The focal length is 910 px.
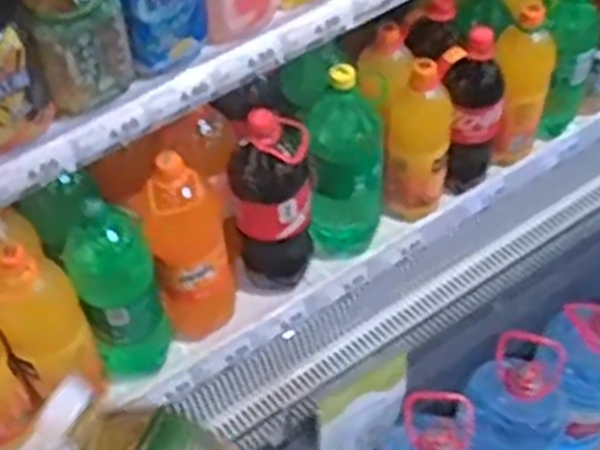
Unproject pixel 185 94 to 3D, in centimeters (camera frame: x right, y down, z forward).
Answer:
(-12.7, -14.5, 100.5)

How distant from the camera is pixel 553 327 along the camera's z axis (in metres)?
1.497

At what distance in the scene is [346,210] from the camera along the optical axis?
1262mm

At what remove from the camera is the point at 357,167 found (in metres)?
1.232

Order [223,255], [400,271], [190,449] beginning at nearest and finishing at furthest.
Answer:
1. [190,449]
2. [223,255]
3. [400,271]

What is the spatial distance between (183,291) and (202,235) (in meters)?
0.088

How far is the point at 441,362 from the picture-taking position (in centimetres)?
146.2

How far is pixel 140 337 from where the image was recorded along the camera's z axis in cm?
112.6

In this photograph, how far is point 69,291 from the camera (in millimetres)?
1040

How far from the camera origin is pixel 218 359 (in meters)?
1.232

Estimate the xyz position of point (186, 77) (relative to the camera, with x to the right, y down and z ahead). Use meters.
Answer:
(-0.125, -0.163, 1.000)

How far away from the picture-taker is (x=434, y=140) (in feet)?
4.114

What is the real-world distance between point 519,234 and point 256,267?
0.445 meters

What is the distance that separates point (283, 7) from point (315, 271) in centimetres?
41.2

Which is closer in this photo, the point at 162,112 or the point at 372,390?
the point at 162,112

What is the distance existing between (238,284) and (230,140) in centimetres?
21.4

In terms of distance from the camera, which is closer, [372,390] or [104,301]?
[104,301]

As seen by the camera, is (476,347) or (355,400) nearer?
(355,400)

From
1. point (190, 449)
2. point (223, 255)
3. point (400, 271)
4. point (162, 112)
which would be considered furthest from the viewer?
point (400, 271)

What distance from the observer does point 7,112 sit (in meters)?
0.885

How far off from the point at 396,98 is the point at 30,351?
574mm

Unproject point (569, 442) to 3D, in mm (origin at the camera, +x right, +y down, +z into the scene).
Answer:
(419, 338, 1447)

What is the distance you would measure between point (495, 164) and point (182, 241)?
0.518m
